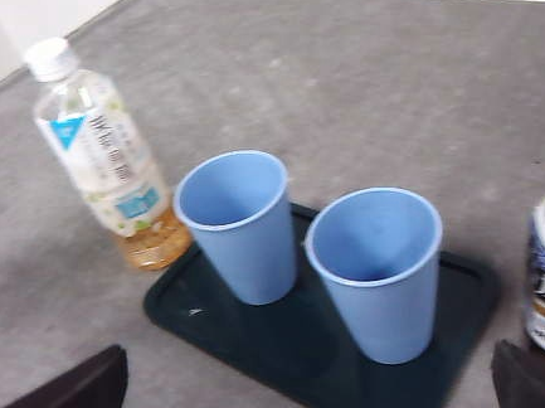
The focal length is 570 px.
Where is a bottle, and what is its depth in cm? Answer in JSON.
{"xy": [82, 119], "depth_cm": 40.4}
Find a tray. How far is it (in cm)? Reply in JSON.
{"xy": [292, 343], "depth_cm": 42.8}
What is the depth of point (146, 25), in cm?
88.0
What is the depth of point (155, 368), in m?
0.44
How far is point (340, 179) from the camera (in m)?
0.55
